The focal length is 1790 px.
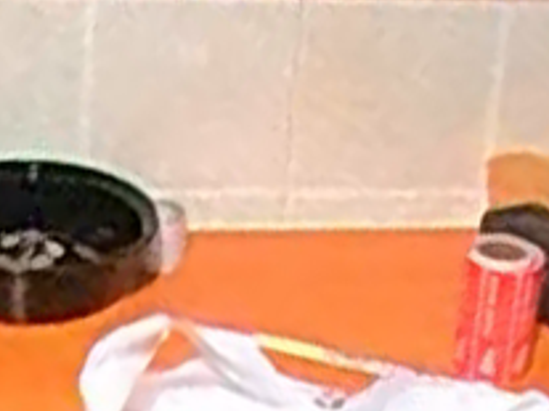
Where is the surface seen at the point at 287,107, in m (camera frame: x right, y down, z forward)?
(0.010, -0.073, 1.337)

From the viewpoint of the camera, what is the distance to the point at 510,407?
0.892 metres

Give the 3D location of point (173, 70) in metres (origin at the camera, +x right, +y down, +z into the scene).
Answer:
(-0.073, -0.098, 1.300)

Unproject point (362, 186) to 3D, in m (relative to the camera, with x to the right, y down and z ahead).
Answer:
(0.066, -0.014, 1.362)

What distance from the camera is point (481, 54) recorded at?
1.349 m

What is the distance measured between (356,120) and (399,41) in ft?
0.223

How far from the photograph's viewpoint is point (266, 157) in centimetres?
133.6

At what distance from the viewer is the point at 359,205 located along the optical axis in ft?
4.479

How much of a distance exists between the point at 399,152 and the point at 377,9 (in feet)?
0.395

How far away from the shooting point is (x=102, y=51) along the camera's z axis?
1.289 meters

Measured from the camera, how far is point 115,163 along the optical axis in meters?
1.295

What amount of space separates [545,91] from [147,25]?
0.303 metres

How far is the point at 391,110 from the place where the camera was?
53.82 inches

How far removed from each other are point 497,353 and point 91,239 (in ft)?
0.992

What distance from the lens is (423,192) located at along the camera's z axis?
138.1 centimetres

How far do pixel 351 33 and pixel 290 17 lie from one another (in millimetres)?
52

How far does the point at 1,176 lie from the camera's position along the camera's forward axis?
125.4cm
